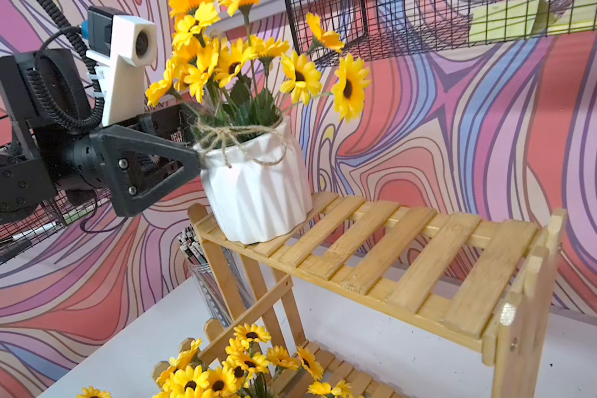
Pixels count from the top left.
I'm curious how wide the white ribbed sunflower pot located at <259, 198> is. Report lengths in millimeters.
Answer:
I'd estimate 88mm.
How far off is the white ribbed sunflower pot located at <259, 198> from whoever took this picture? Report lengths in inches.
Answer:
The white ribbed sunflower pot located at <259, 198> sits about 11.0in away.
